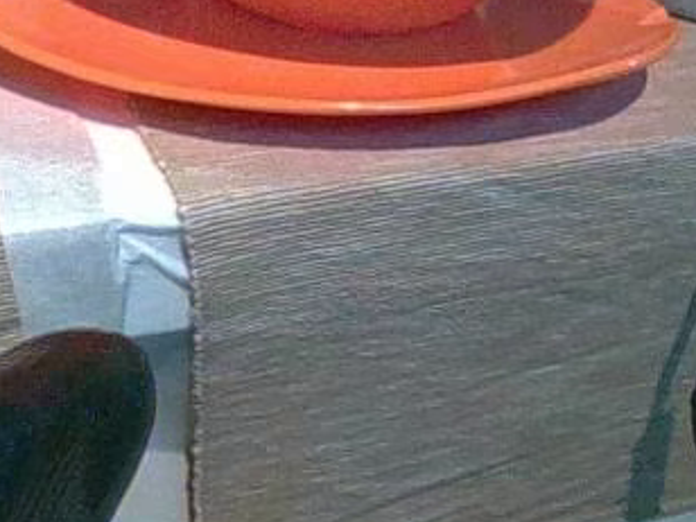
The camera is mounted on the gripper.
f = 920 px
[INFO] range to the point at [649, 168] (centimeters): 24.7
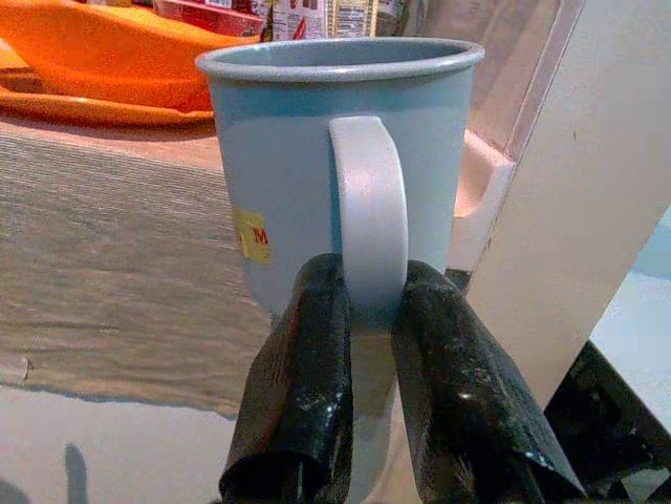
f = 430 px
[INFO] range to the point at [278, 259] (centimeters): 12.9
